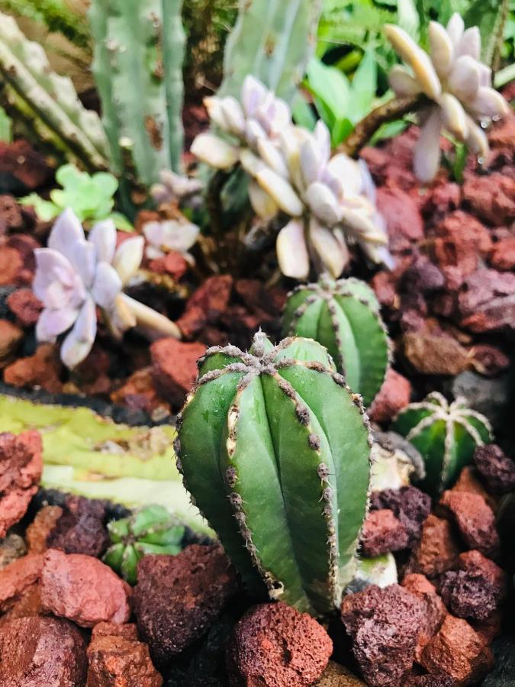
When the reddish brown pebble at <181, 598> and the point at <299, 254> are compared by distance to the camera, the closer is the reddish brown pebble at <181, 598>.
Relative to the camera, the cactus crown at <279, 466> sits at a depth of 30.1 cm.
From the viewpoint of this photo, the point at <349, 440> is 30.9 cm away.
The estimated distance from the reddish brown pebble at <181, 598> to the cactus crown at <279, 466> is 7.9 cm.
